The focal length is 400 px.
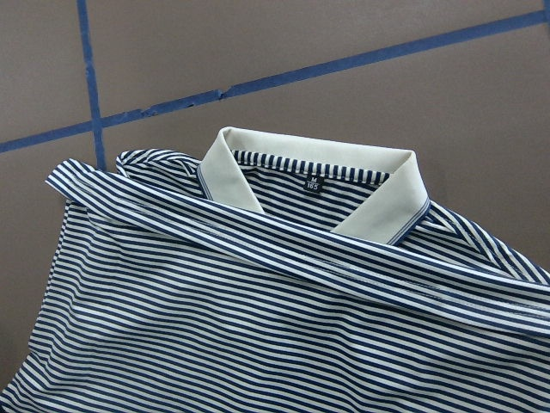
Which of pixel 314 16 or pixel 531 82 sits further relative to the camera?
pixel 314 16

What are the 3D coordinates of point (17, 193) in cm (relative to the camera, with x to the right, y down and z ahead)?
(-25.4, -1.2, 38.9)

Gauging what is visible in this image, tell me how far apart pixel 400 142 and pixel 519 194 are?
9.4 centimetres

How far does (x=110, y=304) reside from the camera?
33.9 cm

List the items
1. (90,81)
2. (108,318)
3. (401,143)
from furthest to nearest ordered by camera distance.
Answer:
(90,81)
(108,318)
(401,143)

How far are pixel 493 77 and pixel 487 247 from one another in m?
0.130

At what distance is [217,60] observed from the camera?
35.0 cm

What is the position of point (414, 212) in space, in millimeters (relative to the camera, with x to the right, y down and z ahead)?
(101, 6, 290)

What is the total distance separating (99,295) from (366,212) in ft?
0.777

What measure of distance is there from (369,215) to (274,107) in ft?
0.401

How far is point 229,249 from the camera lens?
1.043 feet

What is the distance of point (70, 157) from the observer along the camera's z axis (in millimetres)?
377

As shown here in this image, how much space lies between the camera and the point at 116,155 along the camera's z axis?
0.366 metres

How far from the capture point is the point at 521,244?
0.292 m

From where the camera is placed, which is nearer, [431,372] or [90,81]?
[431,372]

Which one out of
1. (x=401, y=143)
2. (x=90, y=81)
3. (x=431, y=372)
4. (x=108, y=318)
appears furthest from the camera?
(x=90, y=81)

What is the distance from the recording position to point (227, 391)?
0.320m

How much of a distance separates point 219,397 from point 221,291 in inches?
3.39

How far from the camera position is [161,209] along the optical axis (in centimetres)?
32.9

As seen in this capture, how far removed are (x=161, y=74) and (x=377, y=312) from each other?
0.905 feet

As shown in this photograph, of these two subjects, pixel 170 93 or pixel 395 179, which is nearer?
pixel 395 179

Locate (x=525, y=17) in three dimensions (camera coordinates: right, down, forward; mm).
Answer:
(190, -143, 301)

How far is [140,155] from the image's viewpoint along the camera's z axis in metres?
0.355
